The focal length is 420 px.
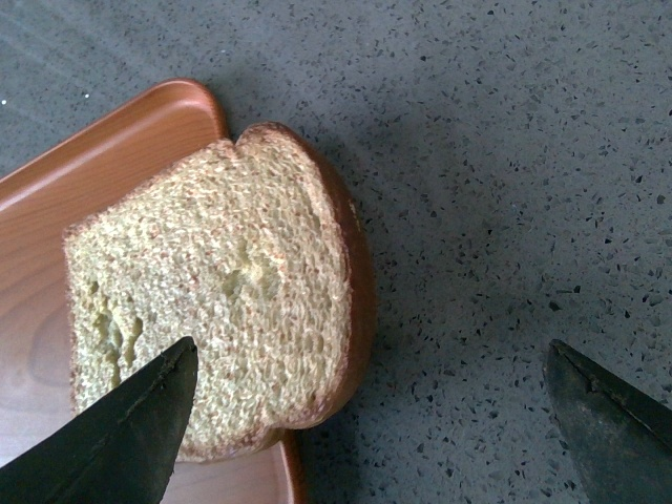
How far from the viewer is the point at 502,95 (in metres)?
0.158

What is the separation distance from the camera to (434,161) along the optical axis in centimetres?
16.2

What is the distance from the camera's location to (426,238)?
6.14 inches

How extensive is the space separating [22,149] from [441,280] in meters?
0.273

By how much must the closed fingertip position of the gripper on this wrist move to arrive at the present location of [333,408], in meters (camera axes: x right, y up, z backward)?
(-0.009, -0.022, -0.021)

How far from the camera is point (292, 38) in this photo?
0.201 metres

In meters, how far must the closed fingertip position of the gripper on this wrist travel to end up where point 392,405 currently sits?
0.057

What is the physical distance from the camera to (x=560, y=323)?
0.442 feet

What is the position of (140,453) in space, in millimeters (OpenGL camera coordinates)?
(-36, -36, -75)

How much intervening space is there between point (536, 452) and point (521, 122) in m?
0.114

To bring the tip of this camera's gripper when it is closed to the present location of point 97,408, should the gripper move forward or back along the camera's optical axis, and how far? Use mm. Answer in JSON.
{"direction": "back", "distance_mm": 27}

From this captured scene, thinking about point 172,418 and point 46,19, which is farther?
point 46,19

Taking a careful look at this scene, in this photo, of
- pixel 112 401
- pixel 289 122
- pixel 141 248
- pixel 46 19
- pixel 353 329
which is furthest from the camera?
pixel 46 19

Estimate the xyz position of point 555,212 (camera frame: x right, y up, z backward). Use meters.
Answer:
(0.076, 0.015, -0.143)

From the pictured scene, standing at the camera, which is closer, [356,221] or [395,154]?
[356,221]

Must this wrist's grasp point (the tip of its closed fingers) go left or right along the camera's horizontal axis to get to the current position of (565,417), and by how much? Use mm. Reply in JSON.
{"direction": "right", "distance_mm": 43}

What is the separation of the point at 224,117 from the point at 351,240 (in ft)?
0.353

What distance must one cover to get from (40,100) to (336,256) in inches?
10.21

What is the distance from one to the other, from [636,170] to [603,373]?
8.6cm

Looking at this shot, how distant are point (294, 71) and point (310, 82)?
1.1 centimetres

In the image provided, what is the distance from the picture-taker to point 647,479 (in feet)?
0.233

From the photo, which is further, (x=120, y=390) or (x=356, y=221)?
(x=356, y=221)

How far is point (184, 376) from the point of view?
0.092 metres

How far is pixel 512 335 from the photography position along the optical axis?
0.455 ft

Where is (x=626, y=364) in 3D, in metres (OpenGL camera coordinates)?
(0.089, -0.033, -0.126)

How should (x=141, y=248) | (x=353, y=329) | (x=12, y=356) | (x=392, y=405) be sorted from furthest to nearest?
(x=12, y=356) → (x=141, y=248) → (x=392, y=405) → (x=353, y=329)

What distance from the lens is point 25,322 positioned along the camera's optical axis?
0.724 feet
